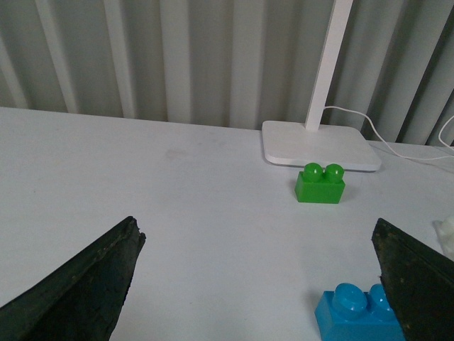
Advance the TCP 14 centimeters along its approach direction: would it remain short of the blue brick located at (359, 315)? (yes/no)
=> no
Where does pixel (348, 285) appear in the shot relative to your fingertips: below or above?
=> below
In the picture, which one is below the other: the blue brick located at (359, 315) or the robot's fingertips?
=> the blue brick located at (359, 315)
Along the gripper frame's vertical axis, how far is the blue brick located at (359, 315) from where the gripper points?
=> 15.8 centimeters down
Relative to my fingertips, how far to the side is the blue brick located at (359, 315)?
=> 10.4 centimeters to the right
